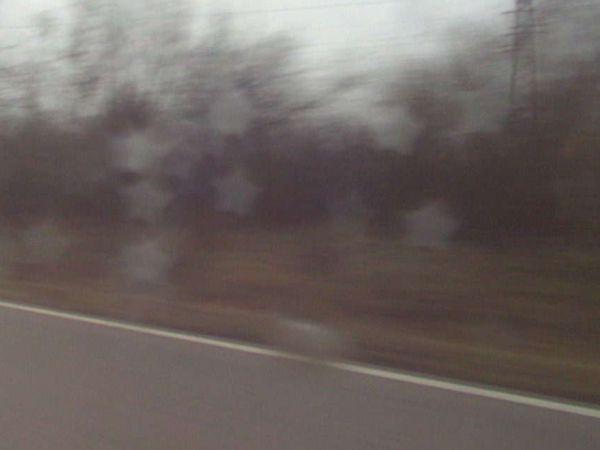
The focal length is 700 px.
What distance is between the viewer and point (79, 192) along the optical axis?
14.3 meters

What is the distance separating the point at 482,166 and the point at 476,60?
4.70ft

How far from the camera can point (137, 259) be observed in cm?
1170

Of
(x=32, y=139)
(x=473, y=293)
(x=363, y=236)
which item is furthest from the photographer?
(x=32, y=139)

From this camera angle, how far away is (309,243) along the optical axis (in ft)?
34.3

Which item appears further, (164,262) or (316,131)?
(316,131)

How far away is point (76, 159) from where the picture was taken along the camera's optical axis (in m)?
14.4

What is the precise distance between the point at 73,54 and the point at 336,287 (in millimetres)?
10244

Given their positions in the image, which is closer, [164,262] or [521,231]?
[521,231]

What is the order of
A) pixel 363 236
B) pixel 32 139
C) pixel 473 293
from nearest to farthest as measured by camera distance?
pixel 473 293
pixel 363 236
pixel 32 139

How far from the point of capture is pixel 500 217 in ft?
31.6

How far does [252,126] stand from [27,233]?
18.7ft

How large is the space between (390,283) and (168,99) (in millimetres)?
6028

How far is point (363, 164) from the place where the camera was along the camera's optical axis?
1189 centimetres

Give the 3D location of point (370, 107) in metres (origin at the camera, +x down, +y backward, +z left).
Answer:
(-1.96, -12.18, -1.18)

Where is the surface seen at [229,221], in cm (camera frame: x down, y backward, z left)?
(-5, -1181, 120)

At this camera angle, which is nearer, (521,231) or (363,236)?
(521,231)

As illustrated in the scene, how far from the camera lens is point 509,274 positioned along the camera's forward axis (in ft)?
28.7

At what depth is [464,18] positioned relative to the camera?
10.3 m

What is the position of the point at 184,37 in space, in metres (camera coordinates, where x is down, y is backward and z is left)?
(-3.77, -14.11, 2.38)

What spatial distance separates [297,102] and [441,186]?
3010 mm

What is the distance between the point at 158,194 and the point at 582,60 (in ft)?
24.4

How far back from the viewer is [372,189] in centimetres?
1114
